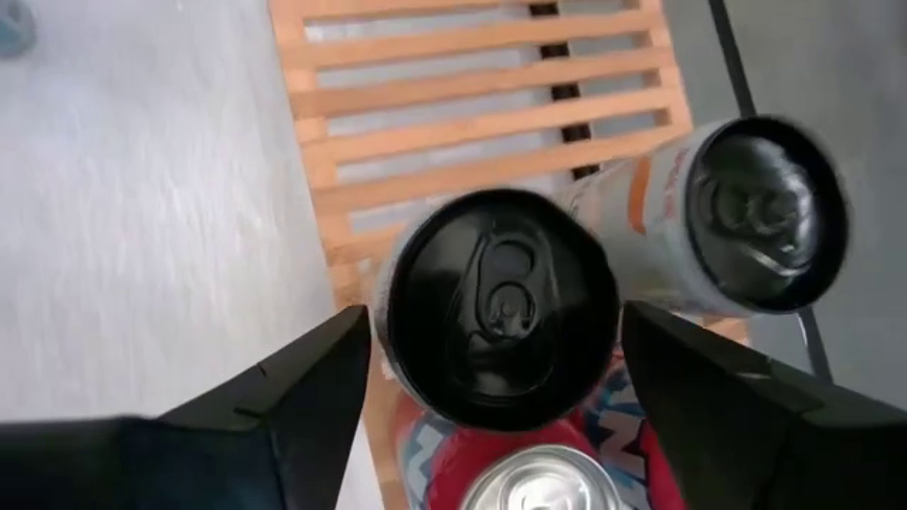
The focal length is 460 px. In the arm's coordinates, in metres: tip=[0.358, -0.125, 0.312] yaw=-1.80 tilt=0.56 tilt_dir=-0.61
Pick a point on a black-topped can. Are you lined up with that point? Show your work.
Black-topped can: at (493, 301)
Spot straight below the gripper: (496, 333)
Gap right in the picture ≈ -0.003 m
Gap up in the picture ≈ 0.007 m
Picture right, in the arm's axes = (cos(yaw), sin(yaw)) = (cos(-1.80), sin(-1.80)) = (-0.227, -0.974)
Picture up, in the arm's axes = (-sin(yaw), cos(yaw)) = (0.974, -0.227)
Move = gap right × picture right + gap up × picture up = -0.003 × (-0.227, -0.974) + 0.007 × (0.974, -0.227) = (0.007, 0.001) m
New position = tip + move = (0.358, -0.125) + (0.007, 0.001) = (0.365, -0.124) m
Length of the move = √(0.007² + 0.001²) = 0.007 m
Lined up (within 0.02 m)? 0.007 < 0.02, so yes
